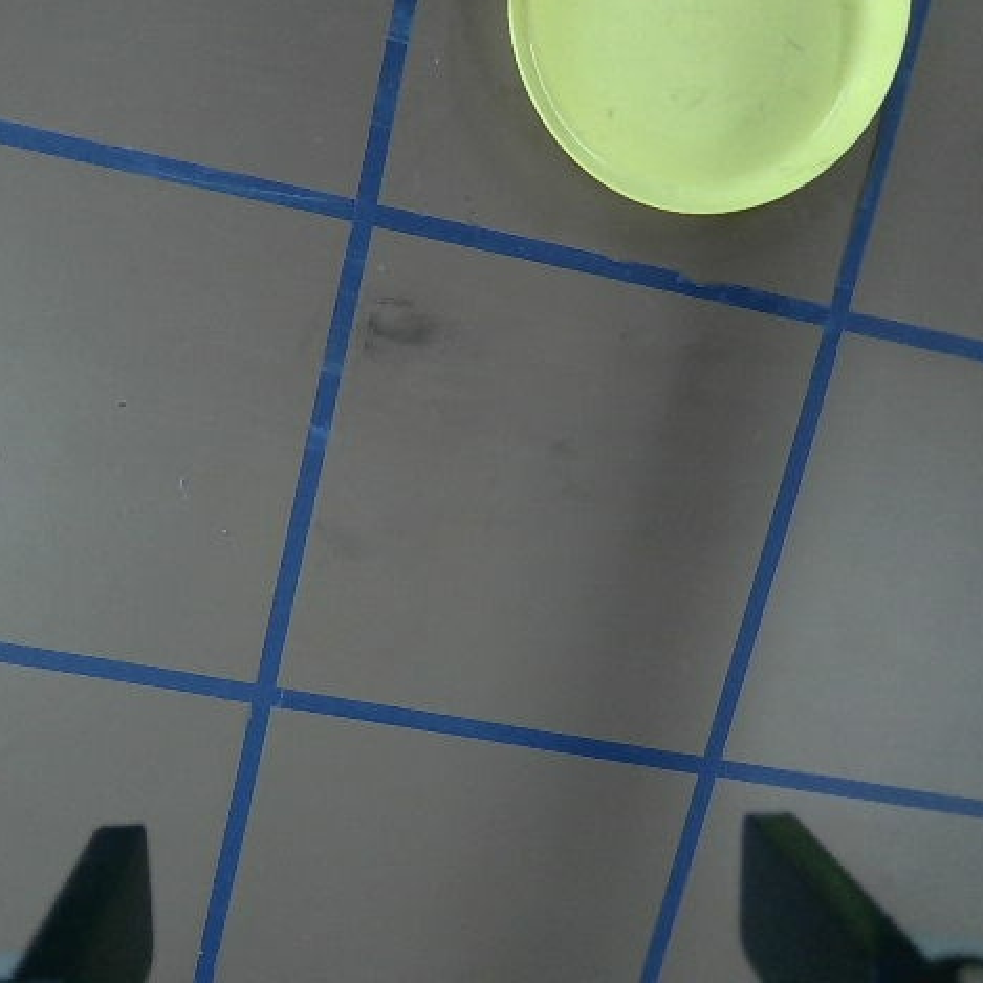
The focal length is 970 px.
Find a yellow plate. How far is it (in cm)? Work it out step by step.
Position in the image: (703, 93)
Endpoints: (531, 95), (883, 95)
Apparent size = 883 − 531 = 352 px
Physical size ≈ 16.3 cm
Distance from the camera = focal length × physical size ÷ apparent size = 970 × 16.3 ÷ 352 = 44.9 cm
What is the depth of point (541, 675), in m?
0.495
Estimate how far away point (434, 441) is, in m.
0.468
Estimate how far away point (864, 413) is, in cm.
48.5
